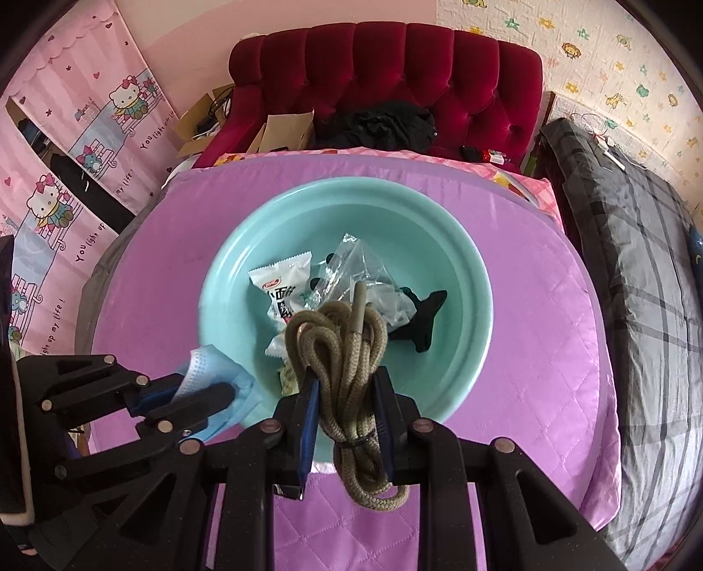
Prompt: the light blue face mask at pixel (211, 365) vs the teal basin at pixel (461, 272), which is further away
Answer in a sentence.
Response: The teal basin sits farther back.

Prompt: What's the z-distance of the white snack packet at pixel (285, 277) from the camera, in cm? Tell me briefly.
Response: Roughly 27.5 cm from the viewpoint.

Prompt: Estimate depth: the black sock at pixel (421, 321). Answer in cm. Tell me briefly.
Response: Around 25.4 cm.

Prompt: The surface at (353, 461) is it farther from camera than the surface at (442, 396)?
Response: no

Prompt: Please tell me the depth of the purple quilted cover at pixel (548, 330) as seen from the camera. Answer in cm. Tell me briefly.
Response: Maybe 26.4 cm.

